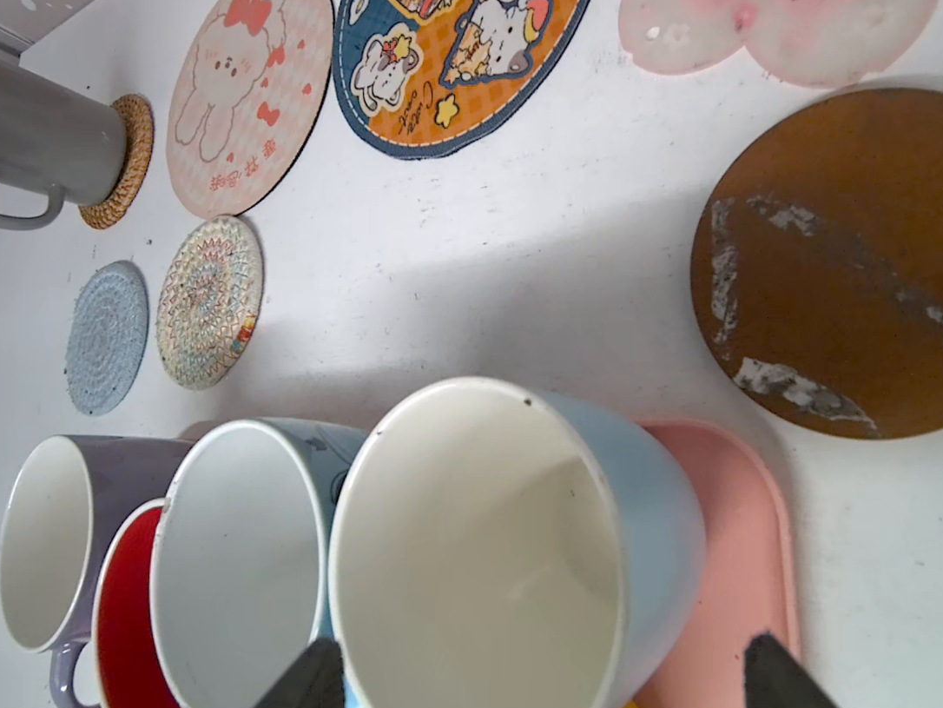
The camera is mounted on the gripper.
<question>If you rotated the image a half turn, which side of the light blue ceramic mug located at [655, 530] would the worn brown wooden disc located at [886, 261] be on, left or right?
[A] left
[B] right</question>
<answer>[A] left</answer>
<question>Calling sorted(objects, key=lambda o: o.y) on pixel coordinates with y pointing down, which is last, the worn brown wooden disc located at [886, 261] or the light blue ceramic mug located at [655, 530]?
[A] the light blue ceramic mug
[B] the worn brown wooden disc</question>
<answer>[A] the light blue ceramic mug</answer>
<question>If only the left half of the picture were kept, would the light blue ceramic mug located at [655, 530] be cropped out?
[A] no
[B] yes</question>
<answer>[B] yes</answer>
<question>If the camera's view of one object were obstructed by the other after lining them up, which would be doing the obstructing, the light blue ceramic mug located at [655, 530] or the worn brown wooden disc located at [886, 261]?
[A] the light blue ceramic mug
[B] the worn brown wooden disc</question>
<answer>[A] the light blue ceramic mug</answer>
